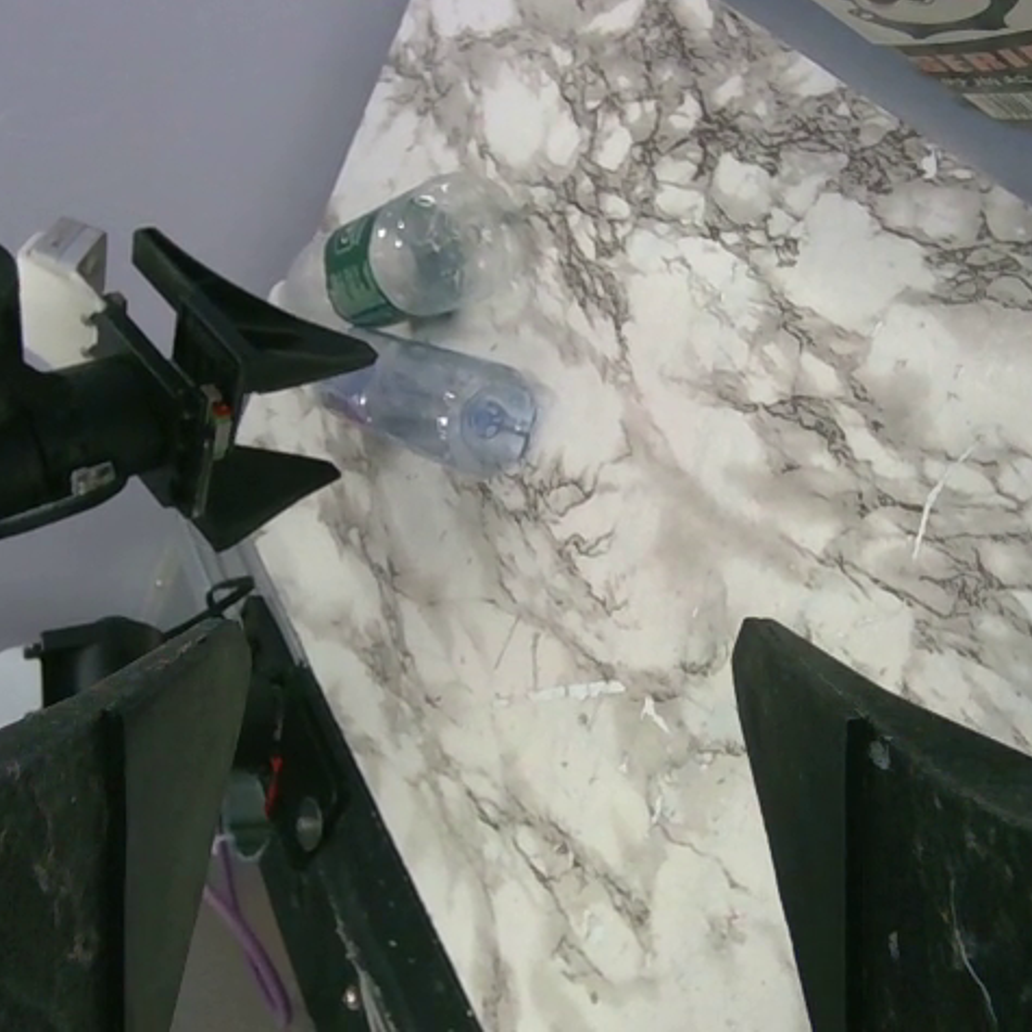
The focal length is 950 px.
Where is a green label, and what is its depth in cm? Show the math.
Location: (357, 298)
Endpoints: (344, 225), (371, 324)
Size in pixels = √((371 - 344)² + (324 - 225)²) = 103 px
Real size ≈ 5.6 cm
Distance = focal length · real size / size in pixels = 950 · 5.6 / 103 = 51.7 cm
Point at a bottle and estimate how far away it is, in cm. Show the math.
Location: (435, 396)
Endpoints: (412, 449), (445, 348)
Size in pixels = √((445 - 412)² + (449 - 348)²) = 106 px
Real size ≈ 5.4 cm
Distance = focal length · real size / size in pixels = 950 · 5.4 / 106 = 48.4 cm
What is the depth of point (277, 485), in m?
0.51
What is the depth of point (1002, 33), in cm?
11.9
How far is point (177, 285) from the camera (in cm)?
42.9
